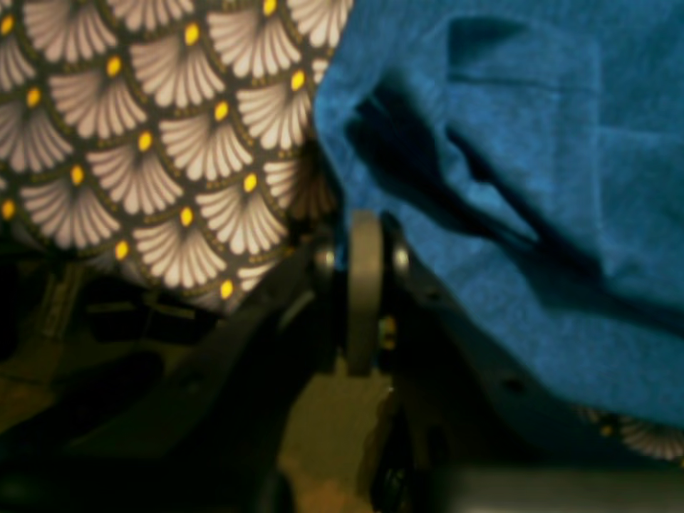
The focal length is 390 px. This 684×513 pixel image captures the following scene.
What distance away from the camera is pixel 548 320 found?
13.4cm

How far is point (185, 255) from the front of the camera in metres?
0.14

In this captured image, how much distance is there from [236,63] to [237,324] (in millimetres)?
104

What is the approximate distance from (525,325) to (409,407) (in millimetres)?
66

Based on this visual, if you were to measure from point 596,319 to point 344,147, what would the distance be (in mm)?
107

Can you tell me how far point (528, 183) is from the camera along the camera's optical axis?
0.422ft

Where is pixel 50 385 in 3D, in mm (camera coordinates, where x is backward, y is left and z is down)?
(-898, 675, 300)

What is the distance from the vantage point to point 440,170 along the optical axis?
127 mm

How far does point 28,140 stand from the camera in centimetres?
13.8

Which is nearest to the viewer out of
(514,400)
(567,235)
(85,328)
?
(514,400)

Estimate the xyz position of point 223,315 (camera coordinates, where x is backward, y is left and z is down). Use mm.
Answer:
(-145, 44, 22)

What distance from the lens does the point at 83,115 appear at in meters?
0.14

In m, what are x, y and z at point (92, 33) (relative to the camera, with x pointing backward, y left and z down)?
(-0.136, 0.087, -0.077)

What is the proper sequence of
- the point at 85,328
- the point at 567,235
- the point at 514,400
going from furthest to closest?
the point at 85,328 → the point at 567,235 → the point at 514,400

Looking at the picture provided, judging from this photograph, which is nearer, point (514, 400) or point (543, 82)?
point (514, 400)

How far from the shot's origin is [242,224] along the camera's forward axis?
143mm

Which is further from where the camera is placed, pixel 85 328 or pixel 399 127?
pixel 85 328

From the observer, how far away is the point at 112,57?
13.7cm

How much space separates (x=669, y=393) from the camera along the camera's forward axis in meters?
0.13

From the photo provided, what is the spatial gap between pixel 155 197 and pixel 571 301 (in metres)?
0.15

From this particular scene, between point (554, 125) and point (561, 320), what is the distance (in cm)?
6.9

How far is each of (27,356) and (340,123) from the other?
42.50 inches

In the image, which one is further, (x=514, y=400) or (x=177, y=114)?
(x=177, y=114)
